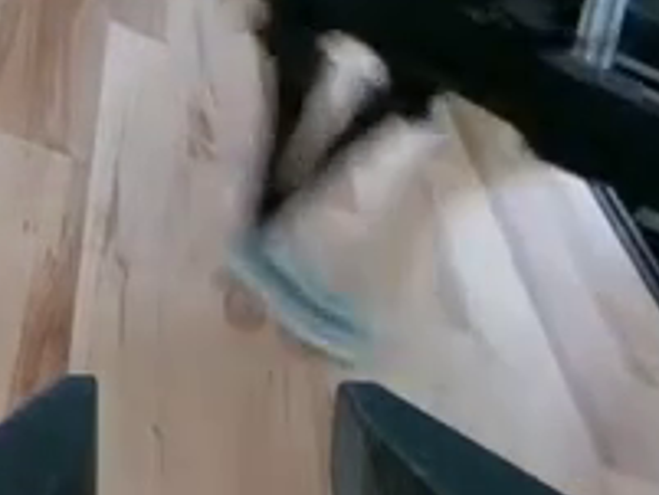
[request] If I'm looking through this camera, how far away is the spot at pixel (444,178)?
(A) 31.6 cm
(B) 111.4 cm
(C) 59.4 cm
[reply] (C) 59.4 cm
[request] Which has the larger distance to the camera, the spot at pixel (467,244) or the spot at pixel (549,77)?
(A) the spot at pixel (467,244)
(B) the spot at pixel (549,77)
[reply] (A) the spot at pixel (467,244)
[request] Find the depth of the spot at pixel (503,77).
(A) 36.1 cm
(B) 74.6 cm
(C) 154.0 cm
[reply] (A) 36.1 cm
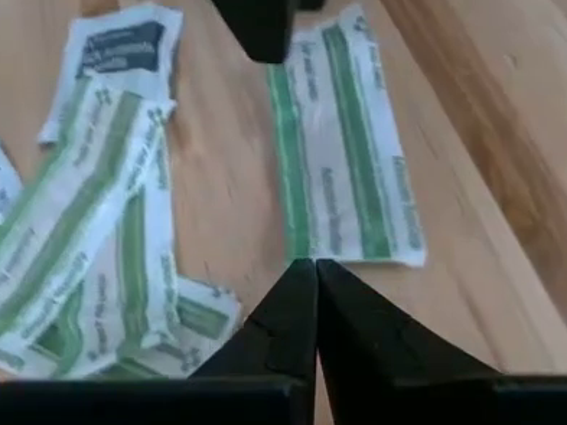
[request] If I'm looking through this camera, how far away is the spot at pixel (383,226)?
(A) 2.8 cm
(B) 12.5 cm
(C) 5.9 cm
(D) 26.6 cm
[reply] (B) 12.5 cm
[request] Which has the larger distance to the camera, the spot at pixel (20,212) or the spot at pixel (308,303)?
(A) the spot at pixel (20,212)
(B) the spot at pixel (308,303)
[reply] (A) the spot at pixel (20,212)
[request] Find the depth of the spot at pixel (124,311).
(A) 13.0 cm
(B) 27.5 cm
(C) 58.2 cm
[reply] (A) 13.0 cm
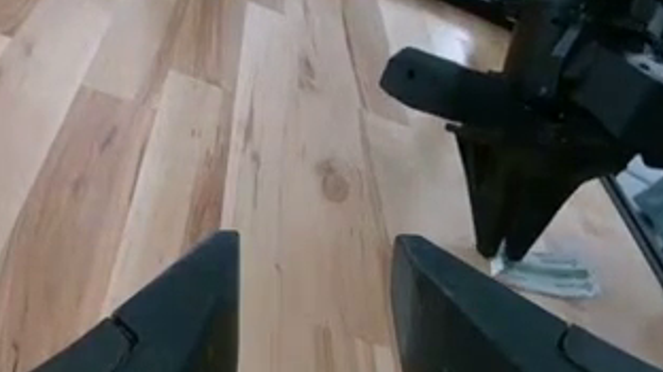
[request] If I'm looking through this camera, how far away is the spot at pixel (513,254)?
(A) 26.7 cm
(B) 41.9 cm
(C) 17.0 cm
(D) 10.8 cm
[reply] (B) 41.9 cm
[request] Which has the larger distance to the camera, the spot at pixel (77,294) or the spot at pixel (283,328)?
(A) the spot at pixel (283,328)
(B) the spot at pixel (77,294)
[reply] (A) the spot at pixel (283,328)
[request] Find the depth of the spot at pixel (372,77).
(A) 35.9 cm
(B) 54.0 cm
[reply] (B) 54.0 cm
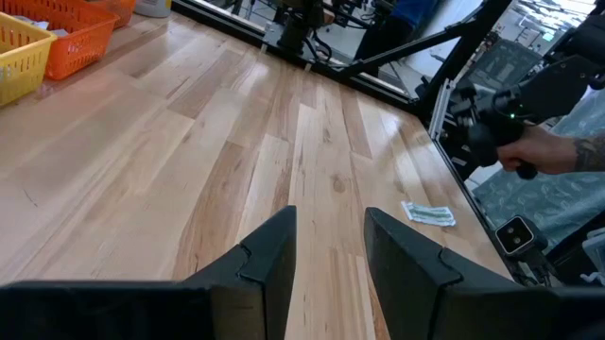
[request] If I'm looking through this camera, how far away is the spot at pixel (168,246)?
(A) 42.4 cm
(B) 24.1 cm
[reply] (B) 24.1 cm
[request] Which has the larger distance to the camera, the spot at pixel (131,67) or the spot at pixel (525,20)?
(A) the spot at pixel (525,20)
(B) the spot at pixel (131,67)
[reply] (A) the spot at pixel (525,20)
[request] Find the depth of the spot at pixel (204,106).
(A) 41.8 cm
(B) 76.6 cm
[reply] (A) 41.8 cm
